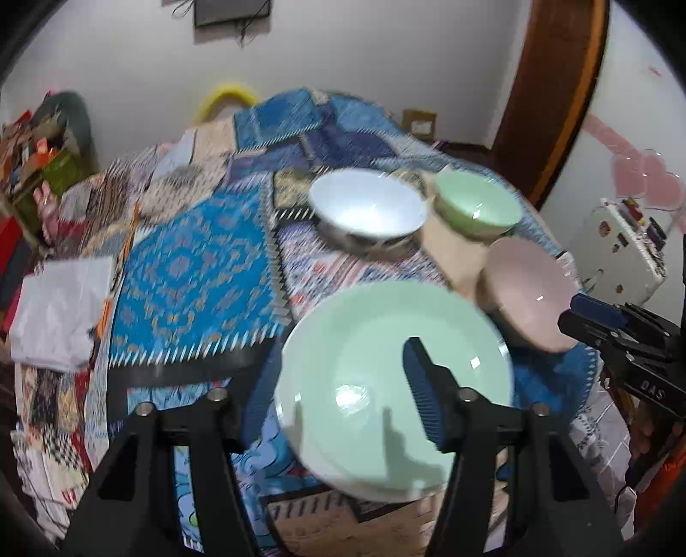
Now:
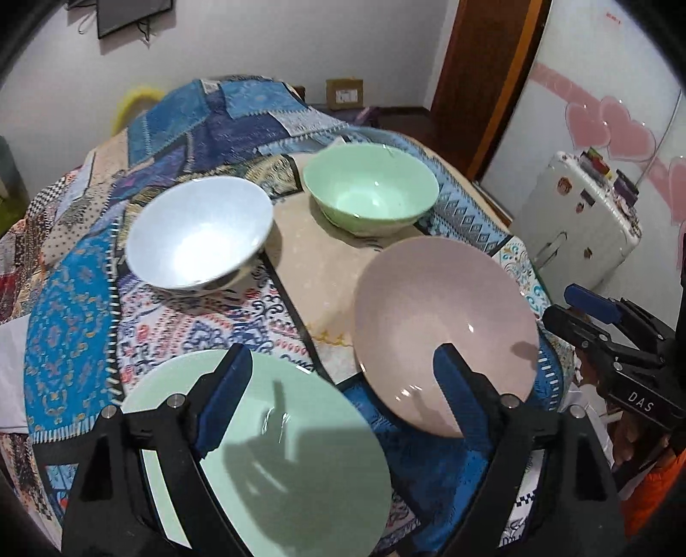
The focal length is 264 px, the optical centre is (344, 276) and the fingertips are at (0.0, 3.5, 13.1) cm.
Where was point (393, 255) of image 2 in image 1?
[502, 245]
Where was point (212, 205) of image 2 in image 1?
[374, 191]
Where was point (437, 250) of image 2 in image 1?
[524, 248]
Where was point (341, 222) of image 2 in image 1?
[461, 223]
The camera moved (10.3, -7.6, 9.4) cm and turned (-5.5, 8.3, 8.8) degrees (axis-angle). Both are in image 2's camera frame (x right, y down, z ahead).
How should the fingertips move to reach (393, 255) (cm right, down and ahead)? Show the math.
In image 1: (502, 245)
Lens distortion: too large to triangulate
Estimated depth ≈ 20.1 cm
Right of the camera = (x - centre x) * depth / focal length = (393 - 344) * 20.1 / 264 = 3.7 cm
Down from the camera = (y - centre y) * depth / focal length = (255 - 276) * 20.1 / 264 = -1.6 cm
From the fingertips = (right, down, depth) - fingertips = (3.7, -1.6, 20.1) - (0.0, 3.5, 13.1) = (3.7, -5.1, 7.0) cm
Between the fingers? no
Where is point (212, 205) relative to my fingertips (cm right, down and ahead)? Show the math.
In image 1: (374, 191)
Lens distortion: too large to triangulate
Estimated depth ≈ 24.3 cm
Right of the camera ≈ -13.7 cm
Down from the camera ≈ -7.4 cm
From the fingertips = (right, down, depth) - fingertips = (-13.7, -7.4, 24.3) - (0.0, 3.5, 13.1) = (-13.7, -10.9, 11.2) cm
Between the fingers? no
